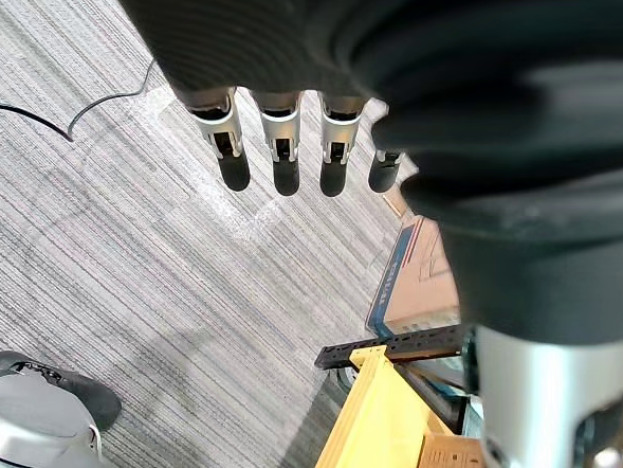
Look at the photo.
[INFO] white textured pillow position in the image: No white textured pillow in view.
[INFO] grey carpet pixel: (129, 254)
